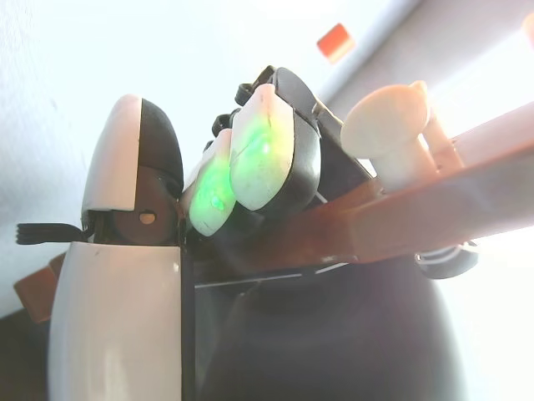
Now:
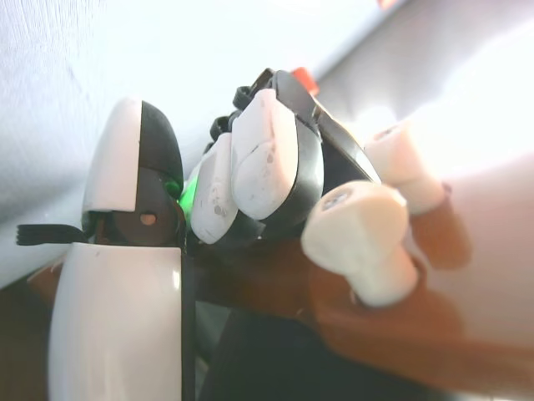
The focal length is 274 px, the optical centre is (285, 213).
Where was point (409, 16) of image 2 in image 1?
[366, 77]
